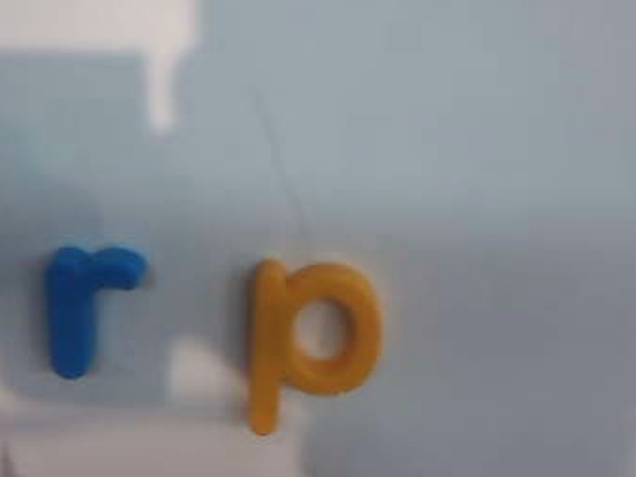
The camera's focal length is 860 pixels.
State how much farther from the camera the surface at (451, 411) is than the surface at (623, 105). In cm, please. Number only.
2.3
What depth would a depth sensor at the camera report for the surface at (239, 387) in cm? Number only.
16.1
How far into the scene is the surface at (269, 269), counting from the camera in cm? Number only.
14.8
the camera and the surface at (150, 275) more than 7 centimetres apart? Answer yes or no.
Yes.
How much distance separates the camera from the surface at (122, 415) in cm? Number only.
16.4
Q: distance between the surface at (269, 269) and the surface at (122, 415) in cm? Number only.
4.2
At what distance from the camera does the surface at (582, 413) appear in cm? Number only.
16.4
Judging from the image, how far is the surface at (451, 411) from the surface at (623, 105) in cm? Number only.
6.4
